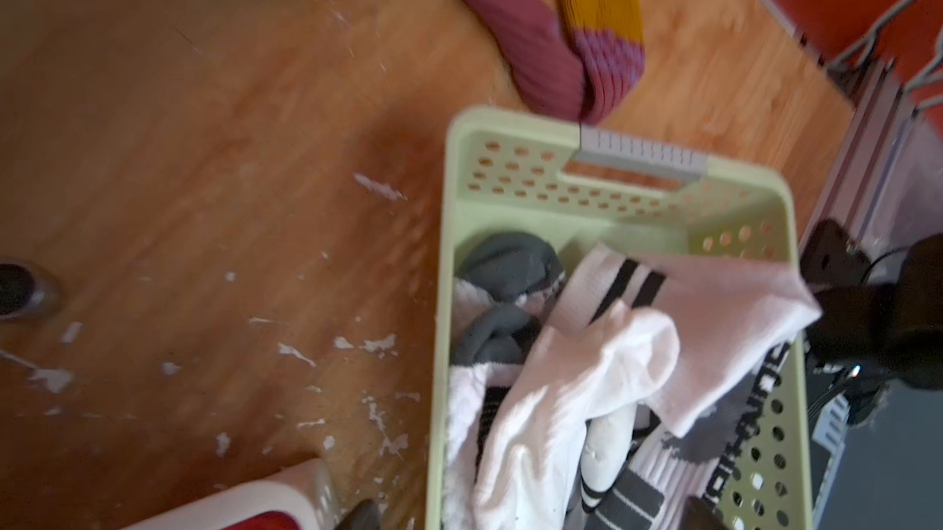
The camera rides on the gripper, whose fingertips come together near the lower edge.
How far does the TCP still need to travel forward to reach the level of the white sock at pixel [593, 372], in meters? 0.085
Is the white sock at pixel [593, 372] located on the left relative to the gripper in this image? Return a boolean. false
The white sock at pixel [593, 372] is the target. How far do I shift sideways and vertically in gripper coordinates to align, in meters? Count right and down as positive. 0.030, 0.025
